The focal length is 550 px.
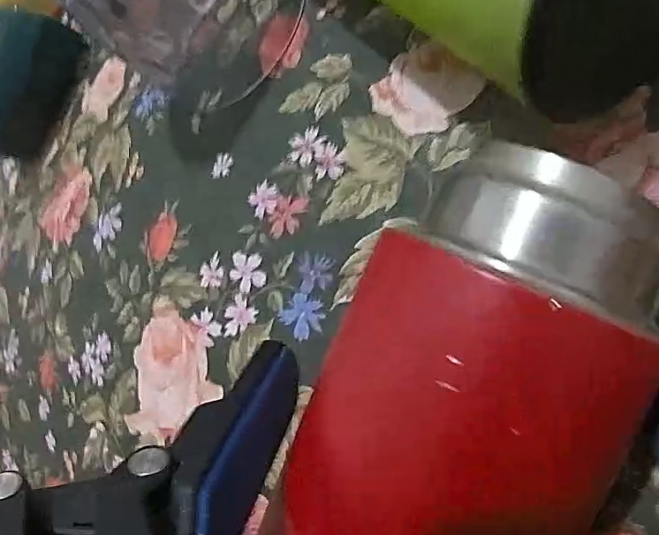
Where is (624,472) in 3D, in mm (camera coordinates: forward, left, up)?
(107, -65, -50)

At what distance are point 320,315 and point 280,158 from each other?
2.25 inches

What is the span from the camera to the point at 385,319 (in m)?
0.088

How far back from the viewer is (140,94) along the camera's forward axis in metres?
0.254

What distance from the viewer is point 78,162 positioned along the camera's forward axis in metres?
0.287

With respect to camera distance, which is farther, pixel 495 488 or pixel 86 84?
pixel 86 84

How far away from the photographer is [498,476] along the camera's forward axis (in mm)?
76

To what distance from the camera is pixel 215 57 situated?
0.192 metres

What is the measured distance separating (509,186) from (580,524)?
0.203ft

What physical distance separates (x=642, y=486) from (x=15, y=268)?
355 millimetres

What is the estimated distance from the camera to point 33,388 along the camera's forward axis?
0.279 metres

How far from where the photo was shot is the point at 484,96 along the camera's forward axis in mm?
144

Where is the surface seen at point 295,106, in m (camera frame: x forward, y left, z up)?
(0.187, 0.013, 0.056)

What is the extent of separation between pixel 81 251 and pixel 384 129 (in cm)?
18.0

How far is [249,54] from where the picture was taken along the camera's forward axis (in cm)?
19.9

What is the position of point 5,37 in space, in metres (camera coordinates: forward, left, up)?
(0.272, 0.208, 0.129)

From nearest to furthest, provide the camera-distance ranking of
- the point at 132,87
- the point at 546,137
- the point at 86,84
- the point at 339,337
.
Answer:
the point at 339,337
the point at 546,137
the point at 132,87
the point at 86,84

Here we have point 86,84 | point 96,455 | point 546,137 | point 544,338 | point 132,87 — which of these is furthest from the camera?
point 86,84

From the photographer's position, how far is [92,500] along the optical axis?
7.6 cm

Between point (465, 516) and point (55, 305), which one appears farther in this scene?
point (55, 305)

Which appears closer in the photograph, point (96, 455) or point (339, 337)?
point (339, 337)

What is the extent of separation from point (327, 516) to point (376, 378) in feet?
0.088

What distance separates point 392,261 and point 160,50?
13.9cm
